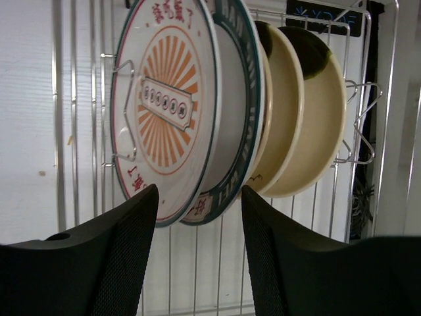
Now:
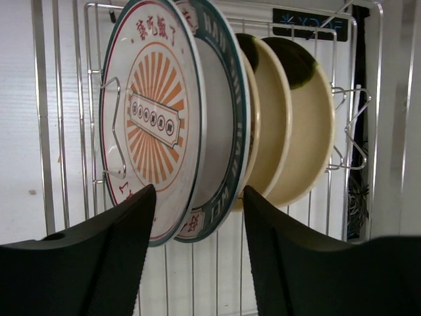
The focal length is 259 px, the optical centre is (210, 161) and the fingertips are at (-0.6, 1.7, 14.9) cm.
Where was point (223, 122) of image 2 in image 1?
[236, 107]
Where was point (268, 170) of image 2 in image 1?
[277, 156]
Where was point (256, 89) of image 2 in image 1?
[270, 76]
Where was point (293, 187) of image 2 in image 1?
[300, 177]
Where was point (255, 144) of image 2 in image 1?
[266, 130]
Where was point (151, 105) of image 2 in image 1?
[164, 88]
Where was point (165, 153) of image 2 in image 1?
[176, 136]
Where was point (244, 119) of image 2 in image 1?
[258, 103]
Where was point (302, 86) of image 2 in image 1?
[314, 77]
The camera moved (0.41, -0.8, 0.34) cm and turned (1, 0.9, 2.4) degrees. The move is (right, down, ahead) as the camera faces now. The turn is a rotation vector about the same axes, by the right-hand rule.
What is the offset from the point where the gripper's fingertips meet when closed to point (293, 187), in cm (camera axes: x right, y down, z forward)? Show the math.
In image 1: (300, 177)
Lens distortion: small
Corrected for the turn = (300, 177) rotated by (-1, -0.9, -2.4) degrees = (296, 178)
Shift in y = 178 − 187 = -9 px, too small to triangulate
Depth ≈ 21.6 cm
Right of the camera = (x − centre x) × depth / focal length = (293 − 210) × 21.6 / 259 = 6.9 cm
Down from the camera = (y − centre y) × depth / focal length = (187 − 161) × 21.6 / 259 = 2.2 cm
Offset = (right, down, depth) − fingertips = (6.9, 2.2, 21.6) − (-0.6, 1.7, 14.9) = (7.5, 0.5, 6.7) cm
Between the fingers? no
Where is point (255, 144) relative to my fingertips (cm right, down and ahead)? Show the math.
In image 1: (266, 130)
Lens distortion: small
Corrected for the turn = (266, 130) rotated by (-1, -0.9, -2.4) degrees = (260, 132)
Shift in y = 132 − 144 = -12 px
Pixels from centre = 132 − 161 = -29 px
Depth = (focal length × move down − pixels from centre × move ahead) / shift = (259 × (-0.8) − (-29) × 0.34) / (-12) = (-207.2 − (-9.86)) / (-12) = -197.34 / (-12) = 16.4 cm
Right of the camera = (x − centre x) × depth / focal length = (255 − 210) × 16.4 / 259 = 2.8 cm
Down from the camera = (y − centre y) × depth / focal length = (144 − 161) × 16.4 / 259 = -1.1 cm
Offset = (right, down, depth) − fingertips = (2.8, -1.1, 16.4) − (-0.6, 1.7, 14.9) = (3.4, -2.8, 1.5) cm
Between the fingers? no
